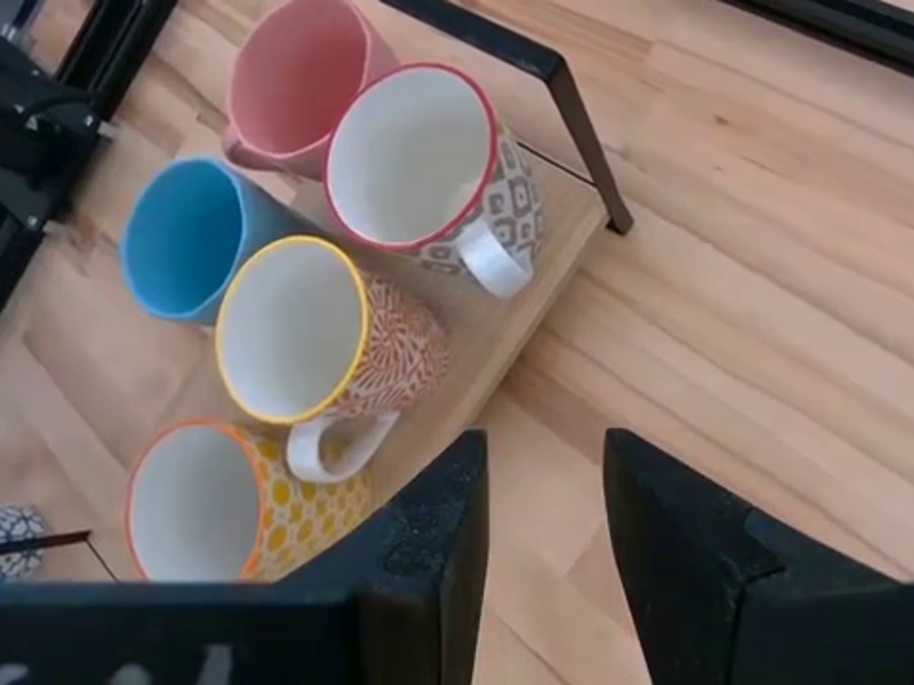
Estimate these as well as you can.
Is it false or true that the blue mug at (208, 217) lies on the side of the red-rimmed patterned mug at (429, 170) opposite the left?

false

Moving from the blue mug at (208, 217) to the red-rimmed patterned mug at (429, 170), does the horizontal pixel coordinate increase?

yes

